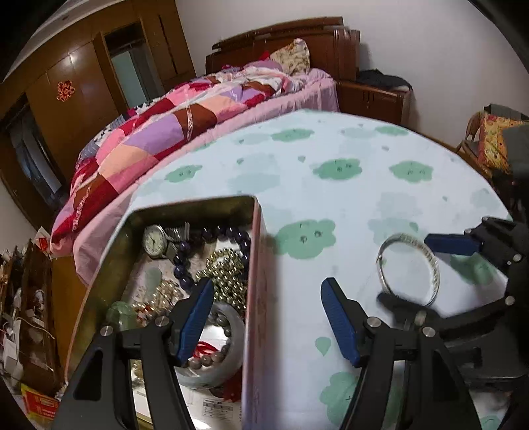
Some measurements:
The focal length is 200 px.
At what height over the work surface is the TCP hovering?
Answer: 0.036 meters
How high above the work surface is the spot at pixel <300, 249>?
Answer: 0.000 meters
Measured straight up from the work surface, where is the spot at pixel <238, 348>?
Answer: 0.026 meters
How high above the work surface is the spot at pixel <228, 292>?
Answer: 0.023 meters
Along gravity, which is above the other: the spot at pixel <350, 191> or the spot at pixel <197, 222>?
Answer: the spot at pixel <197, 222>
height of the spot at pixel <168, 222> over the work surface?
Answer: 0.025 meters
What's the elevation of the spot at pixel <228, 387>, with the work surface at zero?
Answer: 0.022 meters
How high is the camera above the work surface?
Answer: 0.158 meters
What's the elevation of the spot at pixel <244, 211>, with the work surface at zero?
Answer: 0.026 meters
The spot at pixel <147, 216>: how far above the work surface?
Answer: 0.036 meters
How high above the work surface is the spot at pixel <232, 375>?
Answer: 0.024 meters
